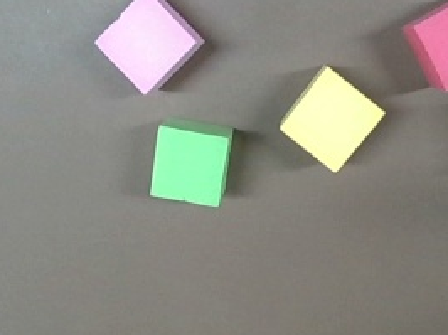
Measure the width of the pink block at (147, 41) from the image. Use cm. Roughly is fine.
=> The pink block at (147, 41): about 6 centimetres.
Looking at this photo, what's the depth of the pink block at (147, 41), in cm? Roughly is fine.
=> Roughly 53 centimetres.
To grasp the yellow block at (330, 120), what opening width is needed, in cm? Roughly is fine.
=> 6 centimetres
what is distance of the yellow block at (330, 120) to the camera
Use cm. Roughly is fine.
=> The depth is 53 centimetres.
